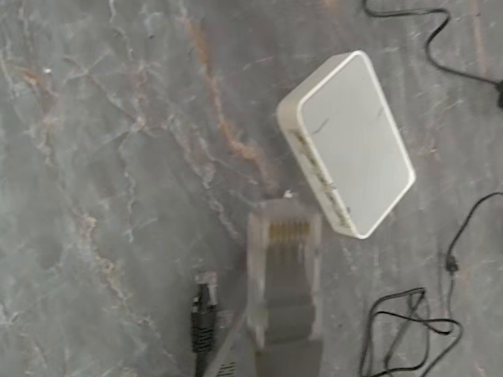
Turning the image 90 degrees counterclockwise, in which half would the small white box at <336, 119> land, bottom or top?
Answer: top
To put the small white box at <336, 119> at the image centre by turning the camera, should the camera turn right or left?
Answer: right
